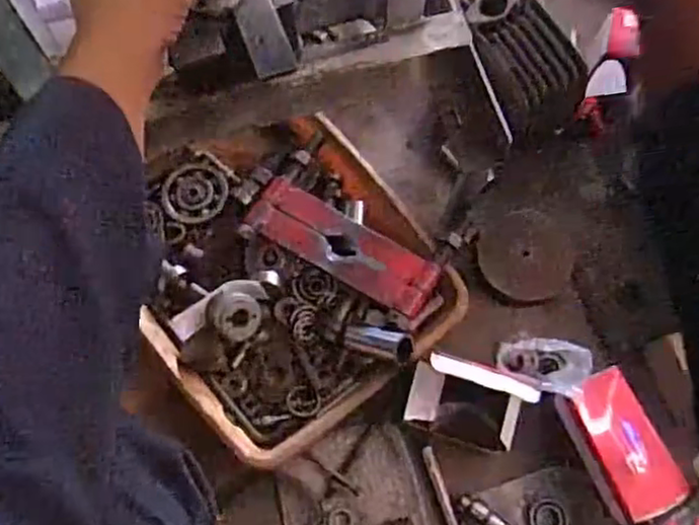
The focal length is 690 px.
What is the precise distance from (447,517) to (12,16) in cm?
55.0

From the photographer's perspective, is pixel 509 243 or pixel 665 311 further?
pixel 509 243

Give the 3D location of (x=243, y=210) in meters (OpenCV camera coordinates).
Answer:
(-0.111, -0.055, 0.726)

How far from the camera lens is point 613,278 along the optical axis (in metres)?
0.68

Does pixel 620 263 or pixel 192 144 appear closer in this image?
pixel 620 263

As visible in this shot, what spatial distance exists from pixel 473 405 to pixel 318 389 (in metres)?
0.15

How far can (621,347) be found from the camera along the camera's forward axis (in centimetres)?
68.3

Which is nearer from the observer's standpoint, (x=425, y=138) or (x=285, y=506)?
(x=285, y=506)

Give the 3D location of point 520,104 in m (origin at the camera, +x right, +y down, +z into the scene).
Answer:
(0.170, -0.157, 0.689)

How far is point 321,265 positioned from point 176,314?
0.15 metres

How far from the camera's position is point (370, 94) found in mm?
794

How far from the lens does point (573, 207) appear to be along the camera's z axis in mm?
692

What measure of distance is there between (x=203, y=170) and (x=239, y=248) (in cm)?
10.7

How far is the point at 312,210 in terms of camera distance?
71.2 centimetres

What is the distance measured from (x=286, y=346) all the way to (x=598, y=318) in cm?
31.7

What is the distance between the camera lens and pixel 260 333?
2.291 feet

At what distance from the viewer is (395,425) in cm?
67.7

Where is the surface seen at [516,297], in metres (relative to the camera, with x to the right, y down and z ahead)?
(0.176, 0.037, 0.731)

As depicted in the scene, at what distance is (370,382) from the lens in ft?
2.24

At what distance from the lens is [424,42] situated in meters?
0.58

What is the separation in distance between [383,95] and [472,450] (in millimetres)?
399
